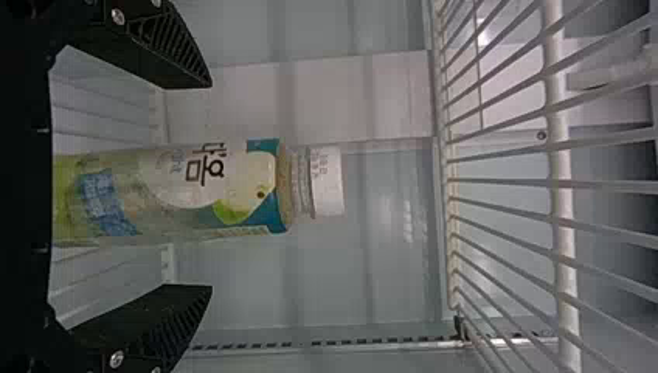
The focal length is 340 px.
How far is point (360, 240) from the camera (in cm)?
35.5
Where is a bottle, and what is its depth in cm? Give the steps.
Location: (218, 190)
Edge pixels: (193, 147), (201, 238)
Span in pixels = √((201 - 193)² + (238 - 147)²) = 91 px
Physical span ≈ 5.0 cm
Distance = focal length · physical span / span in pixels = 340 · 5.0 / 91 = 18.7 cm
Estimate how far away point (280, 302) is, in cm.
35.8
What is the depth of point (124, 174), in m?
0.174
